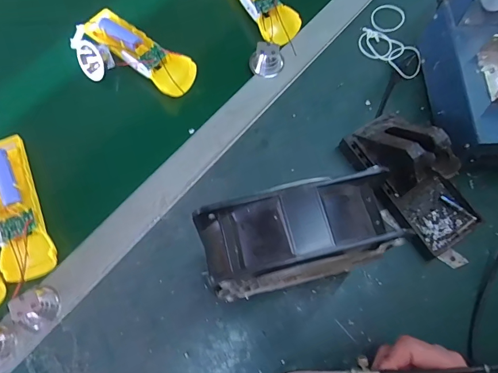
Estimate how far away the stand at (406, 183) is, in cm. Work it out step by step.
Edge pixels: (354, 131), (459, 265)
True span ≈ 17.6 cm
Apparent span = sqrt((459 - 354)^2 + (265 - 131)^2) = 170 px
Focal length ≈ 360 px
Distance from the camera = focal length * true span / apparent span = 360 * 17.6 / 170 = 37.3 cm
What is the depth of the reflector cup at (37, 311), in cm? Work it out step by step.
Edge pixels: (7, 307), (61, 307)
True span ≈ 5.1 cm
Apparent span = 61 - 7 = 54 px
Distance from the camera = focal length * true span / apparent span = 360 * 5.1 / 54 = 34.0 cm
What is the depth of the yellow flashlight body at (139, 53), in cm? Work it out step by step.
Edge pixels: (90, 18), (192, 86)
True span ≈ 15.2 cm
Apparent span = sqrt((192 - 90)^2 + (86 - 18)^2) = 123 px
Distance from the camera = focal length * true span / apparent span = 360 * 15.2 / 123 = 44.5 cm
